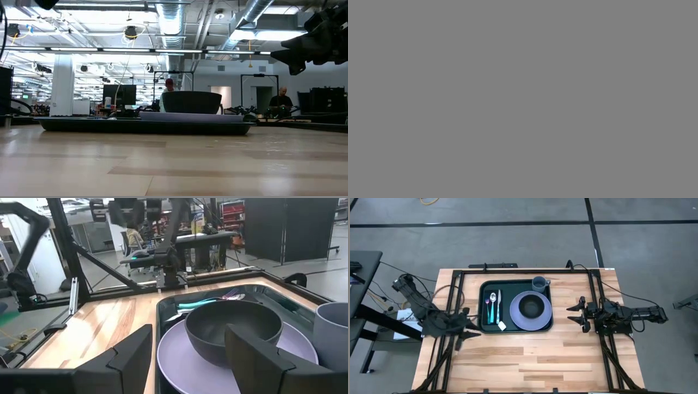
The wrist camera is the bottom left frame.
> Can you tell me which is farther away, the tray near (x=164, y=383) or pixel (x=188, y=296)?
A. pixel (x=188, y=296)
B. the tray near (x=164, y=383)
A. pixel (x=188, y=296)
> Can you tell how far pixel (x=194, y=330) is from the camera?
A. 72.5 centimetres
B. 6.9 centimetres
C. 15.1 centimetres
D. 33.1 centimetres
D. 33.1 centimetres
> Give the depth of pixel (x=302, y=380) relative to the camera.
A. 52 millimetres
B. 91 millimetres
A. 52 millimetres
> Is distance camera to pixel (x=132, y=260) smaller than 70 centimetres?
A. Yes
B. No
B. No
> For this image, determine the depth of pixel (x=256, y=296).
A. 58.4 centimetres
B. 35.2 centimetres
A. 58.4 centimetres
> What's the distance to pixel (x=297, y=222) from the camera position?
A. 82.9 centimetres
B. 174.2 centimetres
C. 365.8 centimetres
C. 365.8 centimetres
